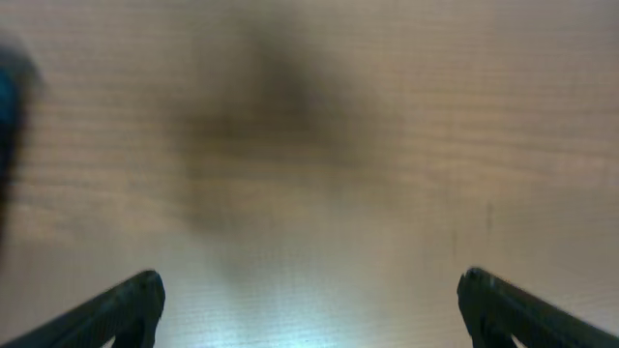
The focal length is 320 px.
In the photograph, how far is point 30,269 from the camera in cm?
18.4

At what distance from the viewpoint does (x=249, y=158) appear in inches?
8.35

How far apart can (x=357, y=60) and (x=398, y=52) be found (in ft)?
0.113

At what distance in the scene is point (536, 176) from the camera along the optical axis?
0.246 m

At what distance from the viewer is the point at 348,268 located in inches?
8.41

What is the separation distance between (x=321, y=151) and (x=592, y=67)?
0.253 m

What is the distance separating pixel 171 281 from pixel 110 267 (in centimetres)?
3.7

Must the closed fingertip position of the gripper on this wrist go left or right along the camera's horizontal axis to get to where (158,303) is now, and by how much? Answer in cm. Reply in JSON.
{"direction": "left", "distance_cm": 4.5}

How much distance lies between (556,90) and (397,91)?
0.467 feet

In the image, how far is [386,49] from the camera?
0.784 ft

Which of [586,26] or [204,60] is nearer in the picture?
[204,60]

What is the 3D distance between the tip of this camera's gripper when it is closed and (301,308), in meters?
0.123

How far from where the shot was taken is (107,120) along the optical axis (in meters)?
0.201

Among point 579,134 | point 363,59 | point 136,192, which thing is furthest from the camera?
point 579,134

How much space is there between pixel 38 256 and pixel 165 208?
7.6 centimetres

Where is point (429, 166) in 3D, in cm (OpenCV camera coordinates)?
(8.7, -0.6, 23.3)

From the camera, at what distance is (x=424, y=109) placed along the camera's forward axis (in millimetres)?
238

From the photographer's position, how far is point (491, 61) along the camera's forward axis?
0.831ft

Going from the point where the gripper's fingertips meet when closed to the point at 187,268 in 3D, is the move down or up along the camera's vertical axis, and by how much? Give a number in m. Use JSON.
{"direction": "down", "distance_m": 0.025}

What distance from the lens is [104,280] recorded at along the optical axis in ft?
0.621

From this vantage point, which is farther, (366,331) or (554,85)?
(554,85)

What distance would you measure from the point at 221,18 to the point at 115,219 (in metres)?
0.153

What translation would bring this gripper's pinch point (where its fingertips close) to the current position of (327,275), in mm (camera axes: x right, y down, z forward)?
(11, 34, 115)

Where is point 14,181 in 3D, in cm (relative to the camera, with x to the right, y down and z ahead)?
(-18.1, 0.4, 18.8)

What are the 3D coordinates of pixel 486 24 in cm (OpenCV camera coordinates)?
(14.3, -12.4, 25.7)

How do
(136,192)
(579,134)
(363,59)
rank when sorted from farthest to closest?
1. (579,134)
2. (363,59)
3. (136,192)
